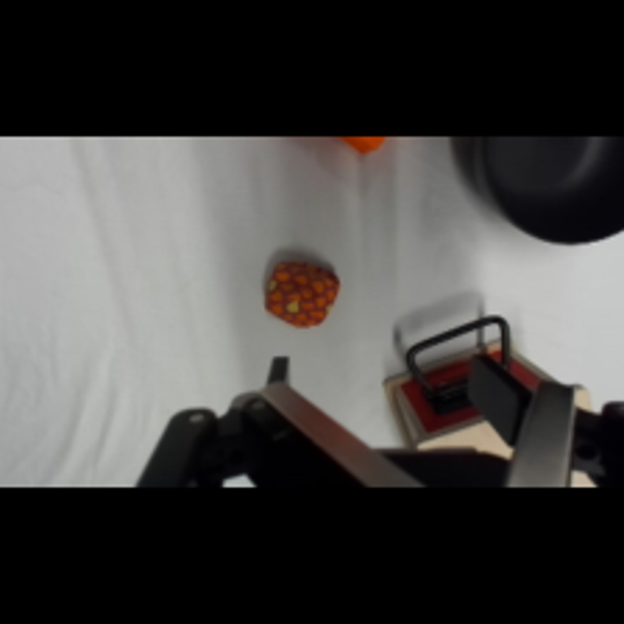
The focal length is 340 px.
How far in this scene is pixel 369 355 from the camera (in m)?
0.379

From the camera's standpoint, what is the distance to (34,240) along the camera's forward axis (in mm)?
318

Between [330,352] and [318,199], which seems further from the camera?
[330,352]

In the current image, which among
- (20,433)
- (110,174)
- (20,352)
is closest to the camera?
(110,174)

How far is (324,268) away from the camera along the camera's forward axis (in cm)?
34.2

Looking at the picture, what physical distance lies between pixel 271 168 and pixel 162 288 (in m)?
0.160

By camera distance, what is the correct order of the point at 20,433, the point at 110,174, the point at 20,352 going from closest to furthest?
the point at 110,174 < the point at 20,352 < the point at 20,433

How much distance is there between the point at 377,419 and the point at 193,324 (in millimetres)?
240

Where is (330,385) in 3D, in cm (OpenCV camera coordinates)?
(2.0, 8.1, 38.9)

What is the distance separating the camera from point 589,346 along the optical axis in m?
0.391

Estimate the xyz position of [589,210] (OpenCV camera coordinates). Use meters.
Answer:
(0.254, -0.098, 0.310)

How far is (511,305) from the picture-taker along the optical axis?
14.50 inches

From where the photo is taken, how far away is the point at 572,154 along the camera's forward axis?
315 millimetres

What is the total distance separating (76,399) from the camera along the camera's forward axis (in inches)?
14.88

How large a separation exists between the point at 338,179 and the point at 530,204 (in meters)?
0.187

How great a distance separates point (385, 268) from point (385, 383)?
133mm

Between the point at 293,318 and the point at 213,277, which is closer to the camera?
the point at 293,318

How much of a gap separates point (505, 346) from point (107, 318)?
403mm

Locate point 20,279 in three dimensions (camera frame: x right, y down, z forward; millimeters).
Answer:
(-286, -36, 329)

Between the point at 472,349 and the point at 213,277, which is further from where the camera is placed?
the point at 472,349

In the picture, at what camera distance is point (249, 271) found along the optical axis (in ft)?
1.115

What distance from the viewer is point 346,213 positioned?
327 mm

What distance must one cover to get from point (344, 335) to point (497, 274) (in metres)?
0.174
